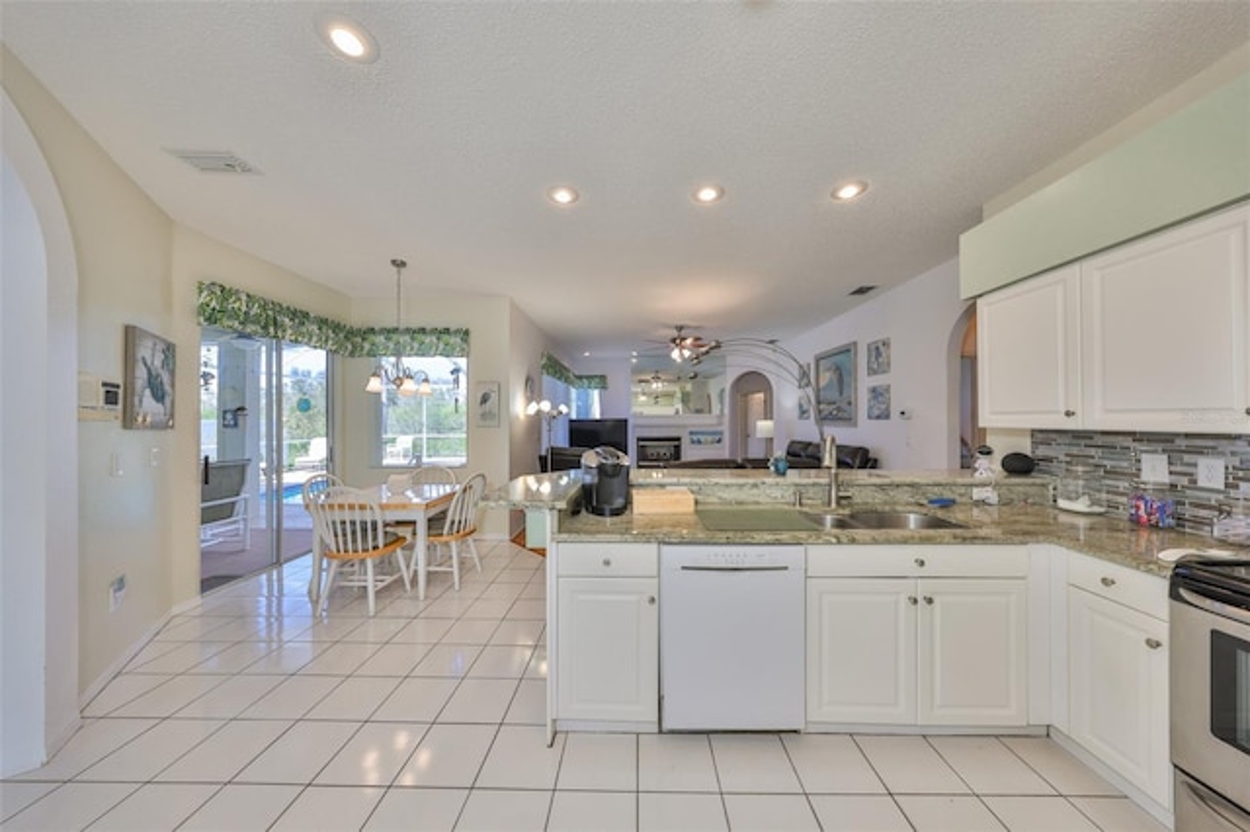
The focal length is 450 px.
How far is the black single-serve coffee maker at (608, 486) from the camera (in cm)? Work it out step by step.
Edge pixels: (606, 446), (606, 516)
Physical size ≈ 34.0 cm
Size in pixels = 516 − 446 = 70 px
Depth = focal length × physical size / size in pixels = 450 × 34.0 / 70 = 218.6 cm
